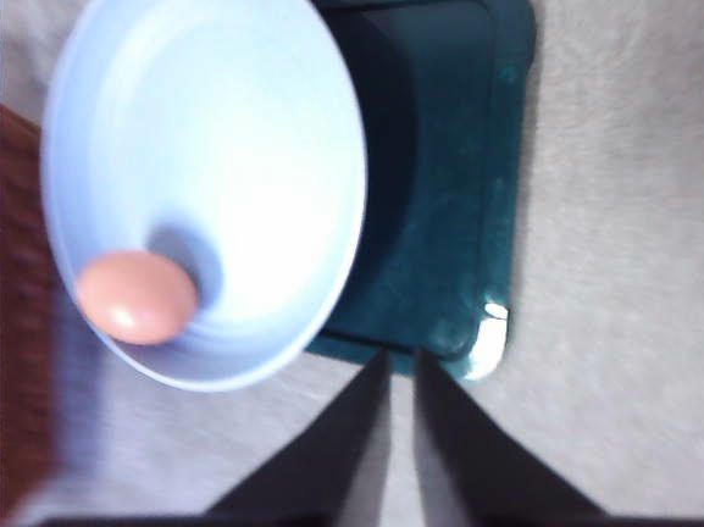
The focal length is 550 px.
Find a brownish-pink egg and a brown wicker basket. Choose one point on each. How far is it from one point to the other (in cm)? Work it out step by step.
Brownish-pink egg: pixel (138, 298), depth ≈ 25.1 cm
Brown wicker basket: pixel (21, 309), depth ≈ 32.4 cm
Gap in the image plane ≈ 10.4 cm
Depth gap = 32.4 − 25.1 = 7.3 cm
Straight-line distance = √(gap in the image plane² + depth gap²) = √(10.4² + 7.3²) = 12.7 cm
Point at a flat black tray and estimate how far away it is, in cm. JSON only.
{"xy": [452, 186], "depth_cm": 22.0}
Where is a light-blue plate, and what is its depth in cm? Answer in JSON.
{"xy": [219, 126], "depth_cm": 26.8}
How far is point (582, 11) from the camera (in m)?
0.195
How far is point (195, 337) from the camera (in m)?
0.278
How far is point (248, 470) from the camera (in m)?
0.287
